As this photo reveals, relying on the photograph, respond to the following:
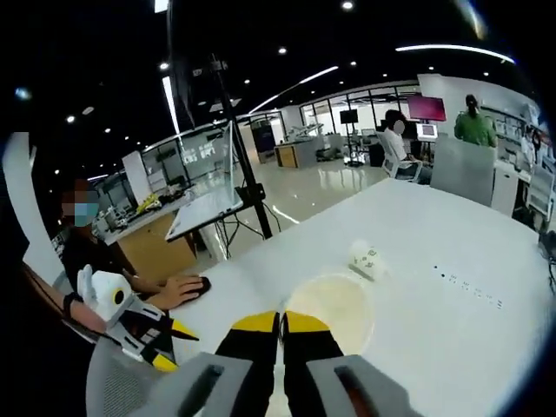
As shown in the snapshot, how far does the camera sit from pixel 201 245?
2.15 metres

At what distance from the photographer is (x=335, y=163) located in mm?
4576

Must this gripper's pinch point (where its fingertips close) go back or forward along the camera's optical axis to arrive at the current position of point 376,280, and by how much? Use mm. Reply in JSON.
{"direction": "forward", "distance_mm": 233}

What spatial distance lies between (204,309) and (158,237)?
61.85 inches

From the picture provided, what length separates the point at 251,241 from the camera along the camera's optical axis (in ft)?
7.03

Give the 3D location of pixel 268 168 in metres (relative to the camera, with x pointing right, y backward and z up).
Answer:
(-0.343, -5.786, 1.786)

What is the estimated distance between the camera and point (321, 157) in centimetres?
482.4

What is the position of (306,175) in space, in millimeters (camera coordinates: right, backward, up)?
(622, -4107, 1105)

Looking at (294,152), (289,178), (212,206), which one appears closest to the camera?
(212,206)

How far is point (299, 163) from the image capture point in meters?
4.70

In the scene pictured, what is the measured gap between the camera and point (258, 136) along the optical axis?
221.78 inches

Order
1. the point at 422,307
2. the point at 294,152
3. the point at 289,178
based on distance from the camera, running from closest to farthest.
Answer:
the point at 422,307
the point at 289,178
the point at 294,152

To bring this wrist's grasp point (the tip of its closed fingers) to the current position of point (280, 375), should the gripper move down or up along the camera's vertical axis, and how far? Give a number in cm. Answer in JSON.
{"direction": "down", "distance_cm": 19.6}

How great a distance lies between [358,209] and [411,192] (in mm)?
335

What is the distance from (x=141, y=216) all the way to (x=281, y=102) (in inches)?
230.42

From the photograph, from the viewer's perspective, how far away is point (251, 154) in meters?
5.93

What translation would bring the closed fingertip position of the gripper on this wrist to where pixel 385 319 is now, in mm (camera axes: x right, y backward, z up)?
(190, -141, -128)

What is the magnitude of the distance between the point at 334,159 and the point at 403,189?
4619 millimetres

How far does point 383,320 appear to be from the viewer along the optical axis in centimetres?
26.9

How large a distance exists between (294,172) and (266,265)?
4306 millimetres

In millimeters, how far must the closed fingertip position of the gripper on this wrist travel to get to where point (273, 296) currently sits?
295

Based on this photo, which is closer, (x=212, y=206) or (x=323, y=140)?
(x=212, y=206)

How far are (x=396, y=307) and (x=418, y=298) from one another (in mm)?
59

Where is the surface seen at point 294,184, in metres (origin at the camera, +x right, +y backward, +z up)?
(0.295, -3.612, 0.766)

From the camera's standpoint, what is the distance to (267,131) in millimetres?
5651

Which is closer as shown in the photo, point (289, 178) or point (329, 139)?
point (289, 178)
